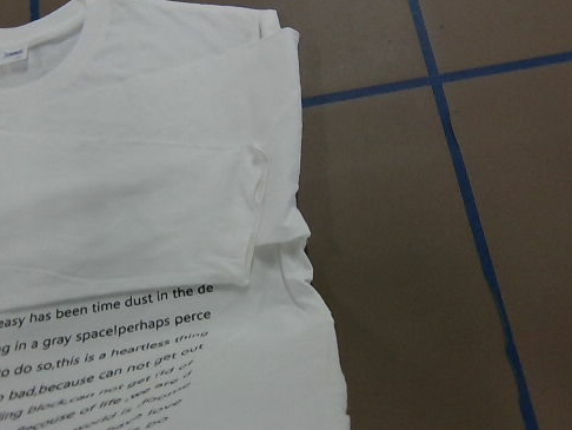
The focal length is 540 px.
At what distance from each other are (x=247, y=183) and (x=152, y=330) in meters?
0.153

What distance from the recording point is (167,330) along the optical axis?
17.94 inches

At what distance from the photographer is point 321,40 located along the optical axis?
549 millimetres

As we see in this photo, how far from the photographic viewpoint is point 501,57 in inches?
20.94

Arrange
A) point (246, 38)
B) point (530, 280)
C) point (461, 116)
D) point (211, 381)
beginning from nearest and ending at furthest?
1. point (211, 381)
2. point (530, 280)
3. point (461, 116)
4. point (246, 38)

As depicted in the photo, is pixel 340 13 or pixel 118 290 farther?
pixel 340 13

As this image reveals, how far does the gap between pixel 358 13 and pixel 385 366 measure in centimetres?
34.8

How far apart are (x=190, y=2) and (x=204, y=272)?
294 mm

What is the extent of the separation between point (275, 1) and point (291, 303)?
1.040 ft

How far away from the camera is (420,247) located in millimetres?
476

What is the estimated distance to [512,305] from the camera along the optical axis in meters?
0.458

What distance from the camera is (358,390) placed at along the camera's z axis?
1.448 ft

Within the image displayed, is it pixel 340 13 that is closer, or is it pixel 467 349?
pixel 467 349

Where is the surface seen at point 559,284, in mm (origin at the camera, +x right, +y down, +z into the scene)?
(230, 58, 461)

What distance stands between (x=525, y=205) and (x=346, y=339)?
198mm

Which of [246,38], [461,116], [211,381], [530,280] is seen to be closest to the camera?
[211,381]

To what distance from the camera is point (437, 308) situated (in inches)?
18.08

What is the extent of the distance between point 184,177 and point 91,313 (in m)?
0.145

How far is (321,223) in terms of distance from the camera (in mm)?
487

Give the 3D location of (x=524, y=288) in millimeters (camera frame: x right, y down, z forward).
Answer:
(200, 61, 462)

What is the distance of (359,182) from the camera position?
49.8cm

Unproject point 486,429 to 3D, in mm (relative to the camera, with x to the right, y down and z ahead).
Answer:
(156, 167, 428)
